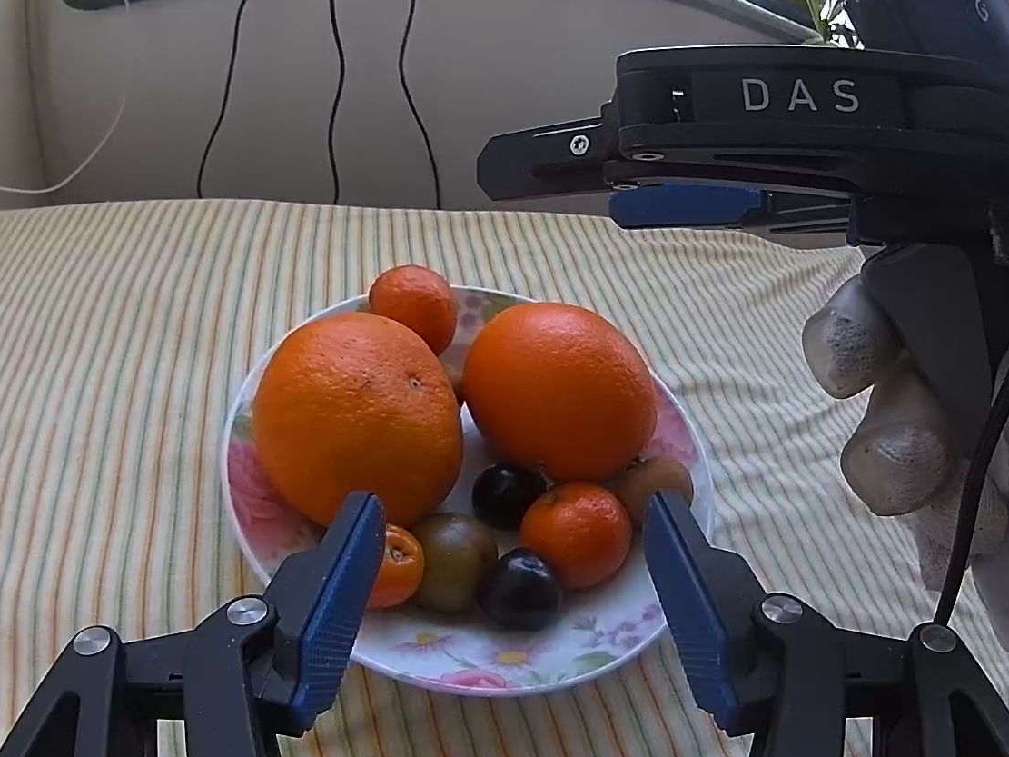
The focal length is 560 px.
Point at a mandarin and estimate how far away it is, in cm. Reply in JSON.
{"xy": [414, 308], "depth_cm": 21.5}
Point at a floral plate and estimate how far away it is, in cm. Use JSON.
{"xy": [526, 662], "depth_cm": 14.3}
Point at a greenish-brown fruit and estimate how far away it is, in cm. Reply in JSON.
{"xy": [455, 560], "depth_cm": 16.0}
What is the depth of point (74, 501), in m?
0.163
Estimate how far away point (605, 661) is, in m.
0.142
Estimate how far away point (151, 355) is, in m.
0.224
